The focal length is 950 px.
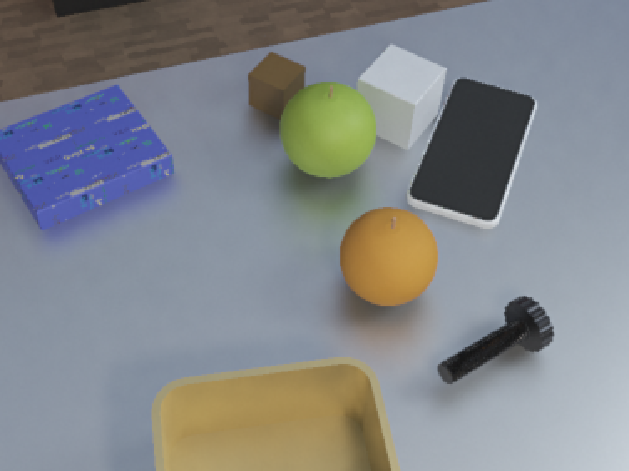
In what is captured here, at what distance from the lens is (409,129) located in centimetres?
75.1

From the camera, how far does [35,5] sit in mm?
2076

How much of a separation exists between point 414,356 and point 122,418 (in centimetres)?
19.7

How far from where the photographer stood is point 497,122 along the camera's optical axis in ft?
2.564

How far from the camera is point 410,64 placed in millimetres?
757

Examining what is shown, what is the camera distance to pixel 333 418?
0.613 meters

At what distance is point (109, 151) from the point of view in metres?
0.727

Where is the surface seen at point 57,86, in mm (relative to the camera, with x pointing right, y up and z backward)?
(-518, 302, -1922)

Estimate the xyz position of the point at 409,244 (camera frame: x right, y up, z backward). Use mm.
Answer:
(63, -6, -631)

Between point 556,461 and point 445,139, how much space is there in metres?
0.281

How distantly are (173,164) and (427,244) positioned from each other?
8.58 inches

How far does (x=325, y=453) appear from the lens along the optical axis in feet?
1.962

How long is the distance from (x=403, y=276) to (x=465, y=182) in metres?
0.141

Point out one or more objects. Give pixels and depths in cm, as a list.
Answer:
- cube [402, 94]: 73.5 cm
- phone [472, 152]: 75.9 cm
- bin [273, 470]: 59.0 cm

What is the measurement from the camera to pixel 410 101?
28.77 inches
